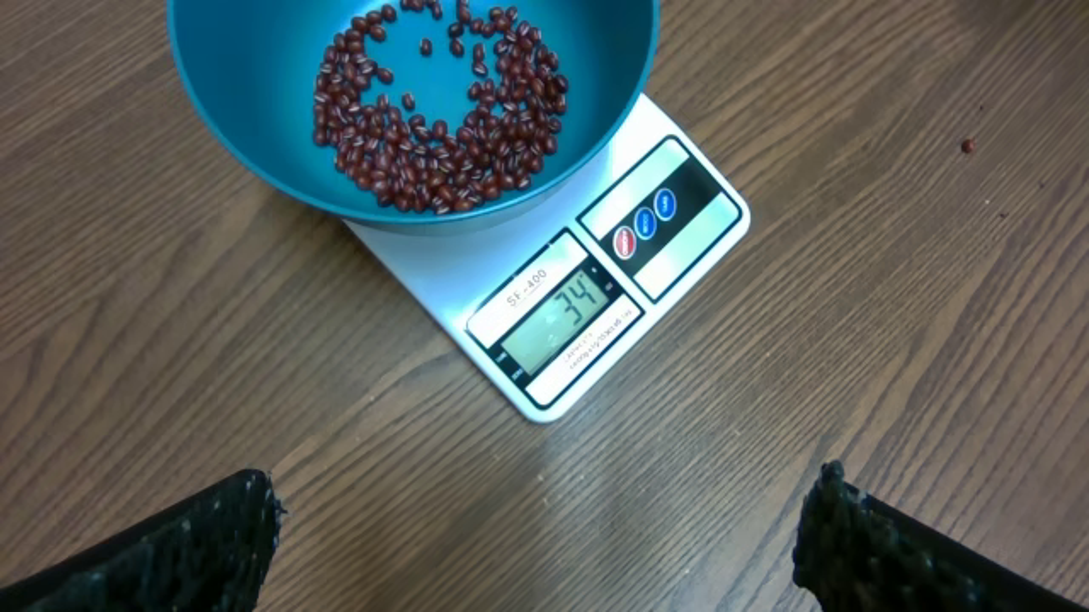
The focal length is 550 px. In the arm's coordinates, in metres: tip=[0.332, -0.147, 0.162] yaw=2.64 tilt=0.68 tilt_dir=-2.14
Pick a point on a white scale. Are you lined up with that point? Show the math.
White scale: pixel (547, 289)
Spot straight below the gripper: (523, 457)
Error right in the picture ≈ 0.009 m
Error up in the picture ≈ 0.077 m
Picture right, in the arm's axes = (cos(yaw), sin(yaw)) = (cos(2.64), sin(2.64)) = (-0.877, 0.481)
Picture up, in the arm's axes = (-sin(yaw), cos(yaw)) = (-0.481, -0.877)
Move = error right * picture right + error up * picture up = 0.009 * (-0.877, 0.481) + 0.077 * (-0.481, -0.877) = (-0.045, -0.063) m
Goal = tip + move = (0.332, -0.147) + (-0.045, -0.063) = (0.287, -0.210) m
Length of the move = sqrt((-0.045)^2 + (-0.063)^2) = 0.077 m
Lined up (within 0.02 m)? 0.077 >= 0.02, so no
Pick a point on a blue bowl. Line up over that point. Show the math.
Blue bowl: pixel (250, 43)
Spot straight below the gripper: (523, 457)
Error right in the picture ≈ -0.112 m
Error up in the picture ≈ 0.160 m
Picture right, in the arm's axes = (cos(yaw), sin(yaw)) = (cos(2.64), sin(2.64)) = (-0.877, 0.481)
Picture up, in the arm's axes = (-sin(yaw), cos(yaw)) = (-0.481, -0.877)
Move = error right * picture right + error up * picture up = -0.112 * (-0.877, 0.481) + 0.160 * (-0.481, -0.877) = (0.021, -0.194) m
Goal = tip + move = (0.332, -0.147) + (0.021, -0.194) = (0.353, -0.341) m
Length of the move = sqrt(0.021^2 + (-0.194)^2) = 0.195 m
Already lined up (within 0.02 m)? 0.195 >= 0.02, so no
